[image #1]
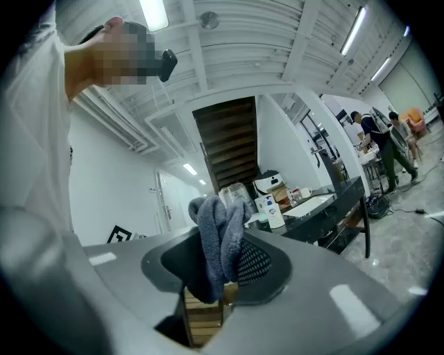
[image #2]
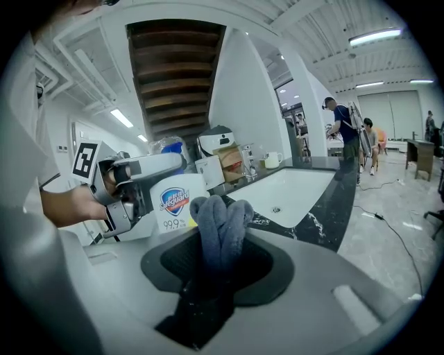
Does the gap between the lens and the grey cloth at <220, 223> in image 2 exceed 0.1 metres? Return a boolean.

false

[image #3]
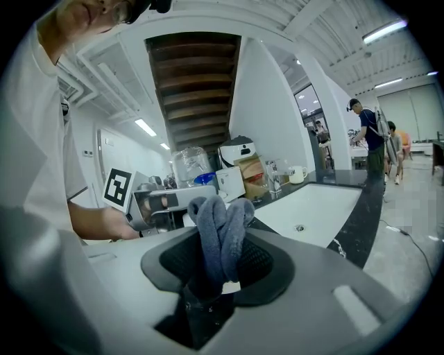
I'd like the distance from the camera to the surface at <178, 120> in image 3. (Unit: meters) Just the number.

1.83

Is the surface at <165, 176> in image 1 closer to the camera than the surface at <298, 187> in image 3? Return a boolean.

false

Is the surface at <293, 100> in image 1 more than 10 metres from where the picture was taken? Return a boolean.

false

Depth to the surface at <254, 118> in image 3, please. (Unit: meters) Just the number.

1.44

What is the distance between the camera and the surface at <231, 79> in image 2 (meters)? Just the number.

1.23

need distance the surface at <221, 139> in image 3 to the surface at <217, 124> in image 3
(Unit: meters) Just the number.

0.45

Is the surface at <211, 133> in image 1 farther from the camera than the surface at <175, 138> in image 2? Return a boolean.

true

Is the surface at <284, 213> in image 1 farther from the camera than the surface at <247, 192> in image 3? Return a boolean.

false

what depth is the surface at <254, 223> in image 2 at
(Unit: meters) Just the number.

0.21

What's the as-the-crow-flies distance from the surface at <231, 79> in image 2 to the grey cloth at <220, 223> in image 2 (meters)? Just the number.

1.86

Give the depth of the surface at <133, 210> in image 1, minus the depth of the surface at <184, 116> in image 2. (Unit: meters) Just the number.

-0.66

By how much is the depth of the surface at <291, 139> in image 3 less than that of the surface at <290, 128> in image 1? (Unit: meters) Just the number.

0.40

